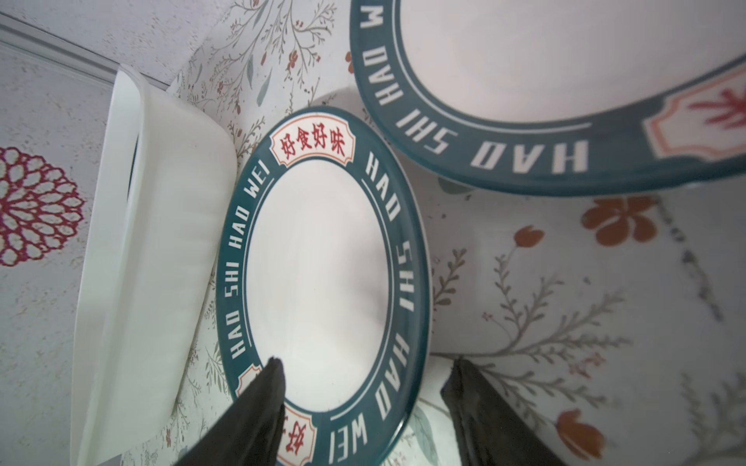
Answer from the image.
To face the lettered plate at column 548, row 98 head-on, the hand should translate 6 cm to the right and 8 cm up.
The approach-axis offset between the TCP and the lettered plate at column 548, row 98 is 3 cm.
